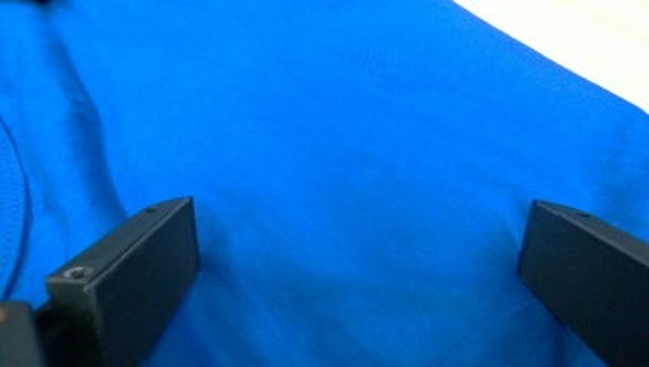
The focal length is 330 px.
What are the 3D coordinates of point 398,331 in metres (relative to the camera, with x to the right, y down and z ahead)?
(0.019, 0.038, 0.086)

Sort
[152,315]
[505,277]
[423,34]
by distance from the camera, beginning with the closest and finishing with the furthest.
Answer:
[152,315] → [505,277] → [423,34]

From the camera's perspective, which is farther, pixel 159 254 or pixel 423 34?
pixel 423 34

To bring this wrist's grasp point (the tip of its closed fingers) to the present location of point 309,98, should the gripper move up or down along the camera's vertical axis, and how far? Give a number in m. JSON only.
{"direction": "up", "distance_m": 0.036}

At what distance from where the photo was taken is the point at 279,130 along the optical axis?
0.109 metres

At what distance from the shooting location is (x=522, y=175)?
3.89 inches

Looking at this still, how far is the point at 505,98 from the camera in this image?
0.110 metres

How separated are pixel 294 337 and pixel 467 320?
45mm

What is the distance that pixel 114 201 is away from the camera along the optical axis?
9.9 cm

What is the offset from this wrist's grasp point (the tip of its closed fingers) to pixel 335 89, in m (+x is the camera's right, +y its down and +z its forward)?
(-0.005, -0.039, 0.004)

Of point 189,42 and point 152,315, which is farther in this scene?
point 189,42

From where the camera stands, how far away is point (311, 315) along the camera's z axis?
0.088 meters

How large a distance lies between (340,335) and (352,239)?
0.025 meters

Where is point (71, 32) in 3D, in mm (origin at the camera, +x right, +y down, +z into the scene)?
(-103, -62, 135)

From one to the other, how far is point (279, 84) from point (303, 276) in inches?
2.66

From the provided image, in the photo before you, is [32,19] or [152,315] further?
[32,19]

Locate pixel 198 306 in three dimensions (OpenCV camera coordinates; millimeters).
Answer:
(-34, 33, 88)

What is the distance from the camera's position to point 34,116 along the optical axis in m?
0.108

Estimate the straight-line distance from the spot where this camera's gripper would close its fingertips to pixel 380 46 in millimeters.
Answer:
60

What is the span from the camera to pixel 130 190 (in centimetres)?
10.1

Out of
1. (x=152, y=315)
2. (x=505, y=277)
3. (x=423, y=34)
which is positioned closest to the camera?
(x=152, y=315)

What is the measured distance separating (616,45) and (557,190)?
97 millimetres

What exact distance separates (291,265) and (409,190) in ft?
0.133

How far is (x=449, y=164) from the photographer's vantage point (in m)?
0.101

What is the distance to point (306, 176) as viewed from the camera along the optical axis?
0.101 meters

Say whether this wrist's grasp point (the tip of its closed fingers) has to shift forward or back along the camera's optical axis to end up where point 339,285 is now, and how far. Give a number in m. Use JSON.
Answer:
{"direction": "back", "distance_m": 0.023}

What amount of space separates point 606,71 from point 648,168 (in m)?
0.063
